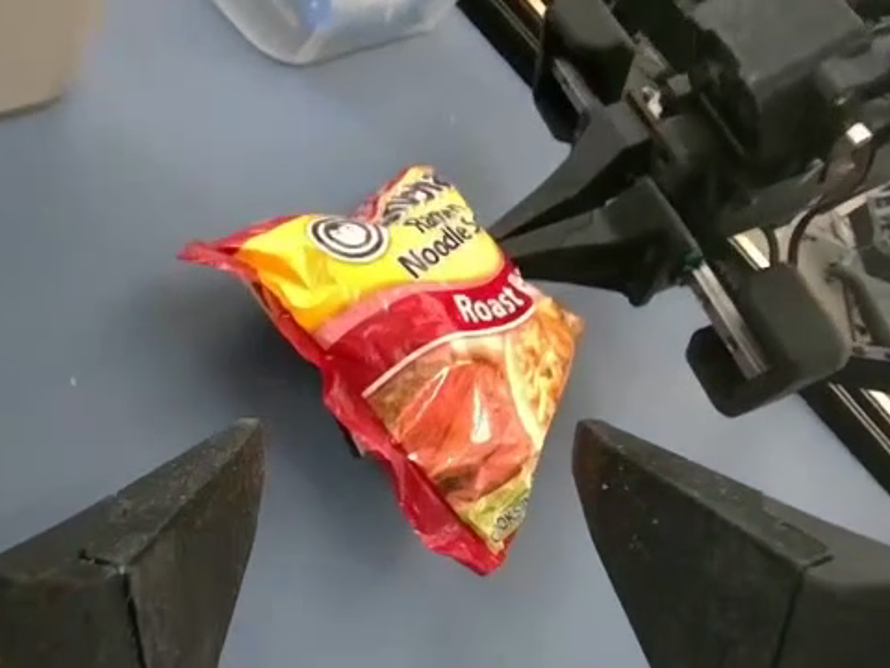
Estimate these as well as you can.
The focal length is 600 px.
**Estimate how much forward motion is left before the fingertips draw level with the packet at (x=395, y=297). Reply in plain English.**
Around 57 mm to go.

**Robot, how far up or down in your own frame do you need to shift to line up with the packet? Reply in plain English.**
Roughly 11 mm up.

